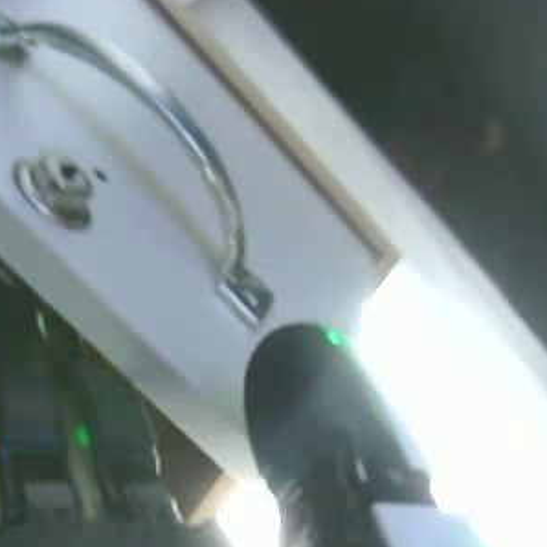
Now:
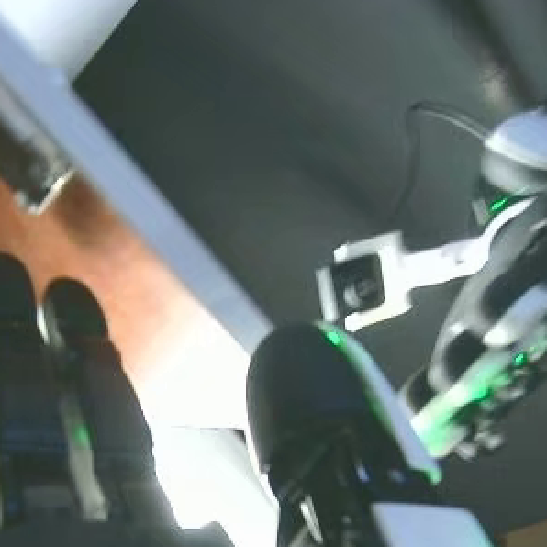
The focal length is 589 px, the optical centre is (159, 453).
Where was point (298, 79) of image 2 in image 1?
out of view
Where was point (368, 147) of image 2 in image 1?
out of view
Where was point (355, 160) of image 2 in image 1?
out of view
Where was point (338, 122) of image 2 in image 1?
out of view
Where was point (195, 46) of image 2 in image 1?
out of view
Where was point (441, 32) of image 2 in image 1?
out of view
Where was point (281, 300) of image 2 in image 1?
out of view
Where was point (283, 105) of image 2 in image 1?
out of view
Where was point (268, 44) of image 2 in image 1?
out of view
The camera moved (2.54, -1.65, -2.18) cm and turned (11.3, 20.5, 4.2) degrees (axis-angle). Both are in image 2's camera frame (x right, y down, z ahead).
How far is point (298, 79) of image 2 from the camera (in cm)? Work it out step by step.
Same point in image 1: out of view, so can't triangulate
Depth ≈ 70.3 cm
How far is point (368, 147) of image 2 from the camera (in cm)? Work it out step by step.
Same point in image 1: out of view, so can't triangulate
Depth ≈ 71.9 cm
